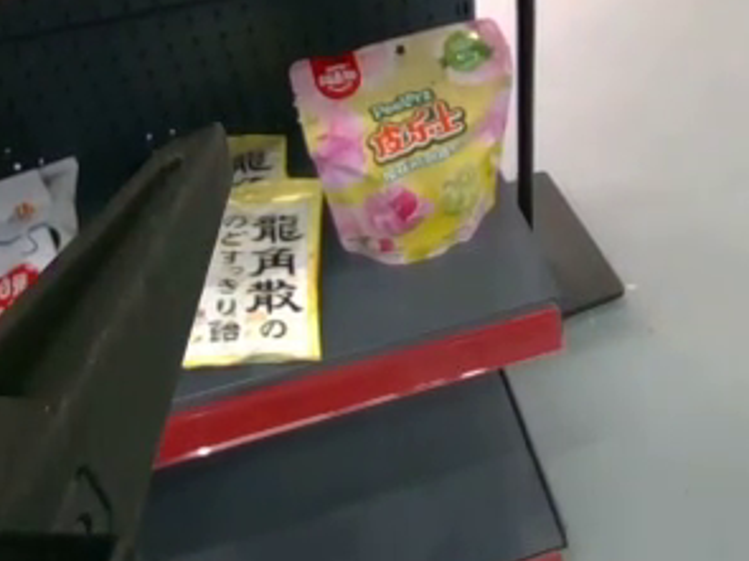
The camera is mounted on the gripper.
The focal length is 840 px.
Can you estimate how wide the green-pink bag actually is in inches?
About 6.5 in, judging by the image.
